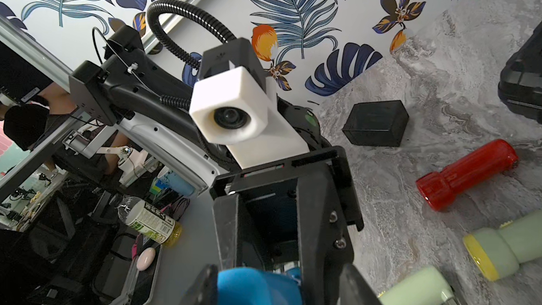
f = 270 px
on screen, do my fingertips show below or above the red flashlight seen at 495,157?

The fingertips appear below the red flashlight seen at 495,157 in the photo.

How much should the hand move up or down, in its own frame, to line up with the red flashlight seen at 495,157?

Move the gripper 4.1 inches down.

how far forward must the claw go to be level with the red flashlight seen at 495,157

9.4 inches ahead.

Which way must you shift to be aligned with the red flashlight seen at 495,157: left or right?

Right, judging by the image.

